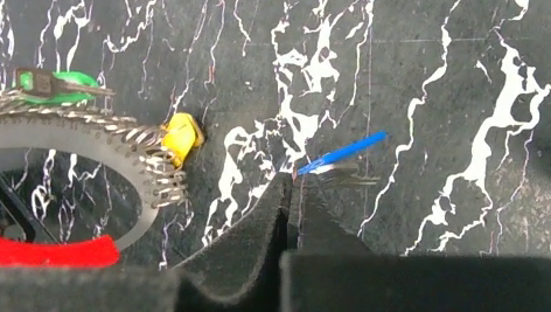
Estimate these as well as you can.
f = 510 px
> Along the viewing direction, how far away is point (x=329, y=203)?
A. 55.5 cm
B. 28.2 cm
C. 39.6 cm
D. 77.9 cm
B
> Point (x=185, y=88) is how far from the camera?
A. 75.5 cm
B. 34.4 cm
B
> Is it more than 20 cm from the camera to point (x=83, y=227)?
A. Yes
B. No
A
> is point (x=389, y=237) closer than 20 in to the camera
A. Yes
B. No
A
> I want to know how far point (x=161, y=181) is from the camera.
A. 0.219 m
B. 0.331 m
B
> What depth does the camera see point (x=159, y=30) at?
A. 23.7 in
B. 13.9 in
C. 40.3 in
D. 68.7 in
B
